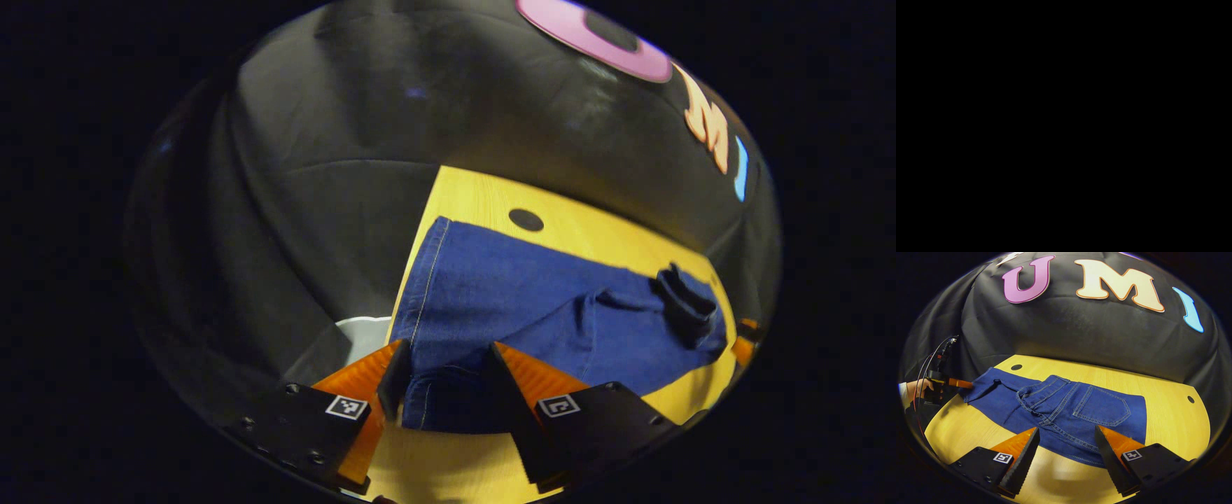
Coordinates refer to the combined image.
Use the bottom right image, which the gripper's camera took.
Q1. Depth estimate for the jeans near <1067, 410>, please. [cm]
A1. Close to 23.2 centimetres.

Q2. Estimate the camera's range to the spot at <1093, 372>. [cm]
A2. Estimated at 44.6 centimetres.

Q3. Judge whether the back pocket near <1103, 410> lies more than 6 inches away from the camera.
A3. yes

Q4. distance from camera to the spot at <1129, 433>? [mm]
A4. 175 millimetres from the camera.

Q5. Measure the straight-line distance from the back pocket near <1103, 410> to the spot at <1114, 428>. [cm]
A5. My estimate is 5.4 centimetres.

